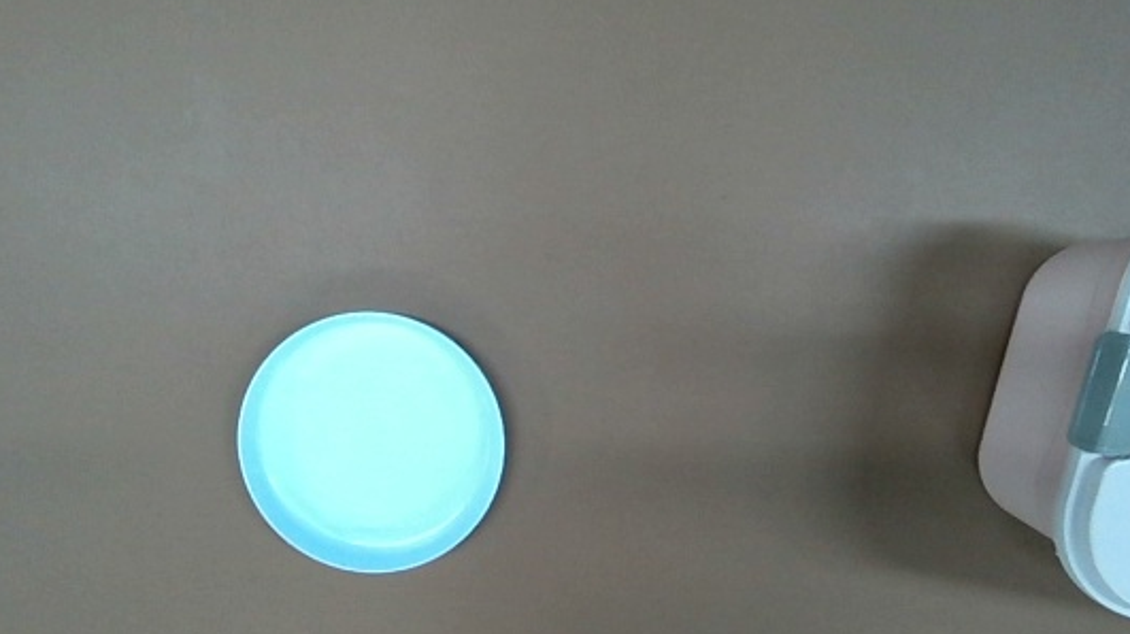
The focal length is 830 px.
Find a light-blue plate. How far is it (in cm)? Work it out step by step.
Location: (369, 415)
Edge pixels: (239, 442), (503, 442)
Apparent span = 503 − 239 = 264 px
Physical span ≈ 18.6 cm
Distance = focal length × physical span ÷ apparent span = 830 × 18.6 ÷ 264 = 58.5 cm
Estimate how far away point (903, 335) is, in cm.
58.3
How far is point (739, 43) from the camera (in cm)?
55.4
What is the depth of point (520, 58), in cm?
55.6
